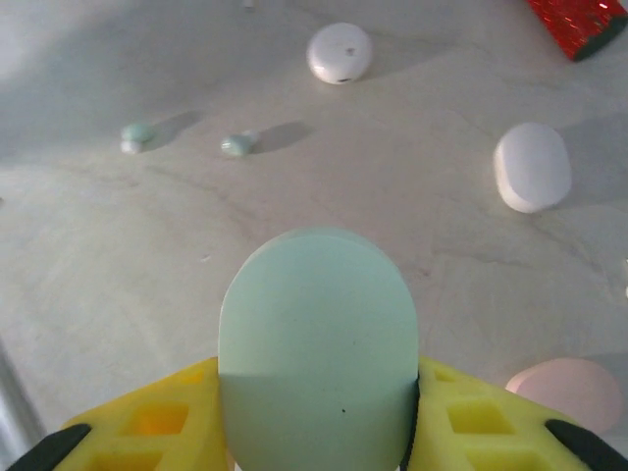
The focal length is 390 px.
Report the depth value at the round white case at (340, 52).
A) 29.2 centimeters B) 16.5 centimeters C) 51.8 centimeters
A) 29.2 centimeters
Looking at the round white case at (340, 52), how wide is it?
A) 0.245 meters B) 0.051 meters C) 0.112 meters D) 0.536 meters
B) 0.051 meters
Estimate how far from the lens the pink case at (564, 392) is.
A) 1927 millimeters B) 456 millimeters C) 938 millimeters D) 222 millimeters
D) 222 millimeters
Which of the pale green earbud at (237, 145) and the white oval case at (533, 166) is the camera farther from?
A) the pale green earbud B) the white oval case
A) the pale green earbud
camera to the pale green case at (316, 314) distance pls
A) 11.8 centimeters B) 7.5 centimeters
B) 7.5 centimeters
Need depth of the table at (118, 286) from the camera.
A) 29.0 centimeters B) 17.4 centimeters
A) 29.0 centimeters
